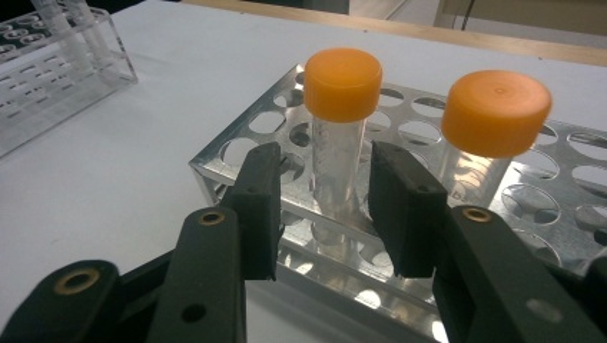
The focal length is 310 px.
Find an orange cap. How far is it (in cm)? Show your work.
Location: (342, 82)
Endpoints: (342, 49), (342, 122)
Span in the image = 122 - 49 = 73 px
Actual span ≈ 1.8 cm
Distance from the camera = focal length × actual span / span in the image = 310 × 1.8 / 73 = 7.6 cm
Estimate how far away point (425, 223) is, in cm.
7.6
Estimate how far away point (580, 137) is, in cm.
13.9
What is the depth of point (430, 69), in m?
0.33
